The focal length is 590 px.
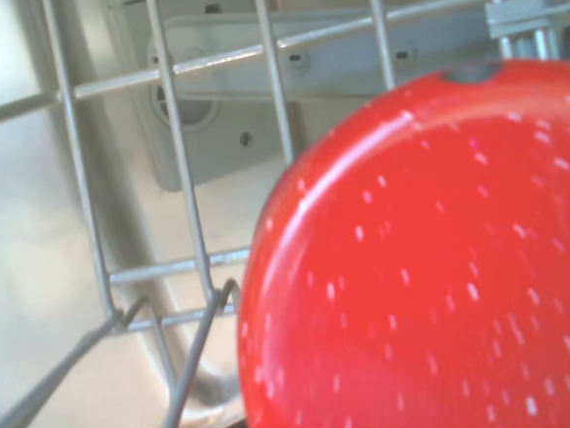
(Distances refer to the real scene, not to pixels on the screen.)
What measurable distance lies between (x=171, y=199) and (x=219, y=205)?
1.15 inches

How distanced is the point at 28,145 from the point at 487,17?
0.234 meters

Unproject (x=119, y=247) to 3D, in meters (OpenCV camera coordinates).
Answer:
(-0.095, 0.019, 0.340)

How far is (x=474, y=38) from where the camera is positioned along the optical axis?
18.7cm

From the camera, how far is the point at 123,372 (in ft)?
1.139

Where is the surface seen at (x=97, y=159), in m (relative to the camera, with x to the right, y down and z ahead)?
(-0.103, -0.030, 0.328)

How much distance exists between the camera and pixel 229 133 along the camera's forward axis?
34.1cm

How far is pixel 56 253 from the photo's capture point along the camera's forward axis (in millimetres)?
320

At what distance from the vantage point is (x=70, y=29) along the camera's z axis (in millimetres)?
304

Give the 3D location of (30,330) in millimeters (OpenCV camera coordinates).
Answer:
(-138, 63, 323)

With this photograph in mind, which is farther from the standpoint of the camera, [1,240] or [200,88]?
[1,240]

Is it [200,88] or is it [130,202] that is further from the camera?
[130,202]

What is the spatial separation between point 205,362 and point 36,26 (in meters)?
0.217

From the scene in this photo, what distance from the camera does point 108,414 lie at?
1.149 feet

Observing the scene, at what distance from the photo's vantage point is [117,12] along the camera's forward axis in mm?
305

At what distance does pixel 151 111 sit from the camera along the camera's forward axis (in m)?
0.325

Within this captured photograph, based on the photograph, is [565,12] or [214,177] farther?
[214,177]

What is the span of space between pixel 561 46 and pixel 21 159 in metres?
0.254

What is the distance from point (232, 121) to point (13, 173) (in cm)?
11.9

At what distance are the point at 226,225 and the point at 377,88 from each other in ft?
0.589

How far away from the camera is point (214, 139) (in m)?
0.340
